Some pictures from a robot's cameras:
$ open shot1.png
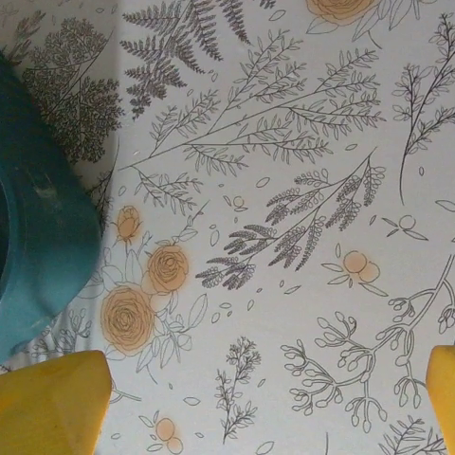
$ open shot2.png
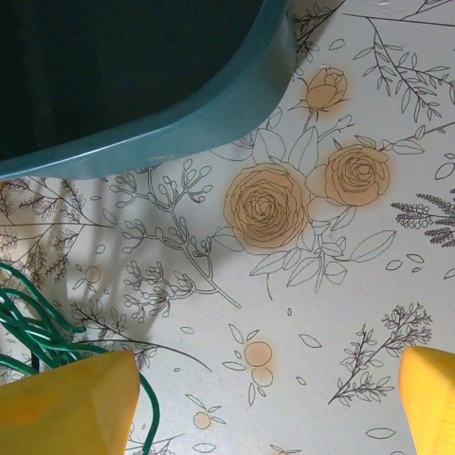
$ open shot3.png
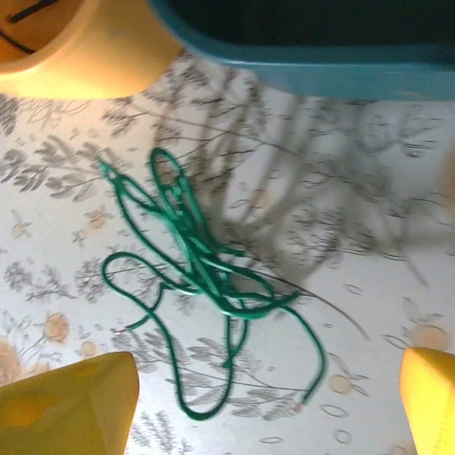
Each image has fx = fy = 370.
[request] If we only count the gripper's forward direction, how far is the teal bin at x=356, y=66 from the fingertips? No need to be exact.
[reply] 33 mm
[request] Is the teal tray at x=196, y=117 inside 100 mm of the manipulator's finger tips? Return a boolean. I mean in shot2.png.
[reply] true
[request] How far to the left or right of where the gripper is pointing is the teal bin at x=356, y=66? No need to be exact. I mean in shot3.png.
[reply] 23 mm right
